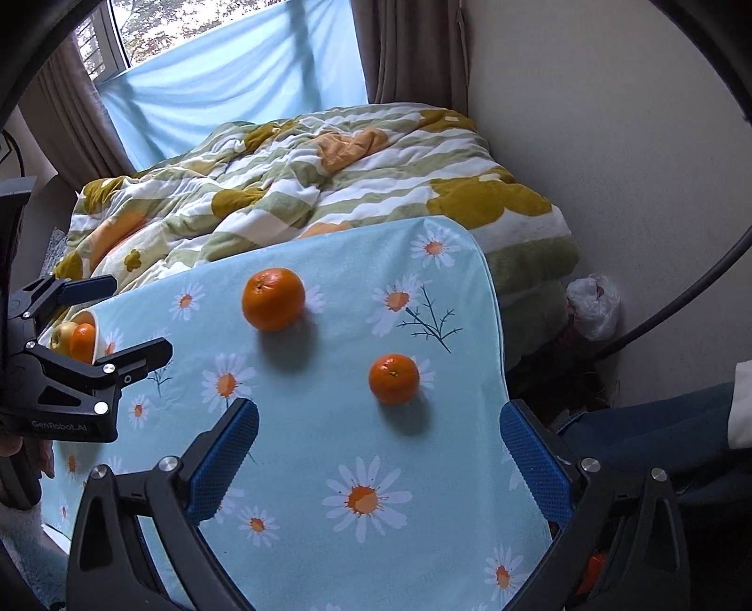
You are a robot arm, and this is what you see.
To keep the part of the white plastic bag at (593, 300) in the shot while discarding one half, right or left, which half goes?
Left
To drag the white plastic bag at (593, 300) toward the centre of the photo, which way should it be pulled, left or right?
Left
